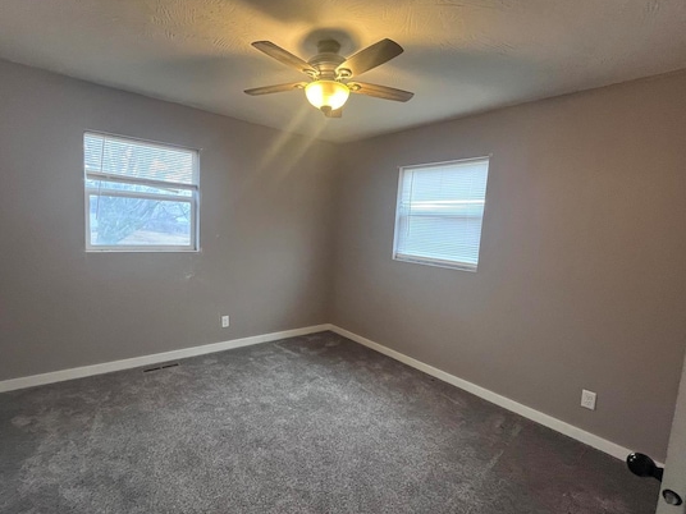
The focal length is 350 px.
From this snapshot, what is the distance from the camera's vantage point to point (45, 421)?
215 centimetres

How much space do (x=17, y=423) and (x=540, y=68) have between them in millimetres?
3991

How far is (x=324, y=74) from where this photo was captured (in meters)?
1.92

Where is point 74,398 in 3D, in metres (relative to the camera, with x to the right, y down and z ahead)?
(-2.02, 1.06, 2.45)

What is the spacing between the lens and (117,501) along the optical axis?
62.9 inches

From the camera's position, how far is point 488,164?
3065mm

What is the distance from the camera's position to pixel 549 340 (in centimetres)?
270

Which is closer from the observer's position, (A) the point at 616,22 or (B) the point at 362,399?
(A) the point at 616,22

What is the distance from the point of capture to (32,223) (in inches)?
96.8

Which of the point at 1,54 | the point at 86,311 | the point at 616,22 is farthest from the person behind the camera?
the point at 86,311

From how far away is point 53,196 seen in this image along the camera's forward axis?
8.29 ft

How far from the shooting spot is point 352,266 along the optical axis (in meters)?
4.29

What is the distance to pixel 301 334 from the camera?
4.32m

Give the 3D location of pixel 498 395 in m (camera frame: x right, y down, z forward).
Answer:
(1.27, 1.15, 2.97)

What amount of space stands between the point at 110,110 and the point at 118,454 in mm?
2561

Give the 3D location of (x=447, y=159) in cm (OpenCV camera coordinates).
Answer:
(95, -91, 332)

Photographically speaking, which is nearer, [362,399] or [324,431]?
[324,431]

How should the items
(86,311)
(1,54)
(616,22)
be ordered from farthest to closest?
(86,311) → (1,54) → (616,22)

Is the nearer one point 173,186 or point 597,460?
point 597,460

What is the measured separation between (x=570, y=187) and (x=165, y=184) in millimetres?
3288

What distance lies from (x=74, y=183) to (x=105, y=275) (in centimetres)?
79

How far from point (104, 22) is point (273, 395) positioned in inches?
106

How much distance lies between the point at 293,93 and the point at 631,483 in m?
3.39
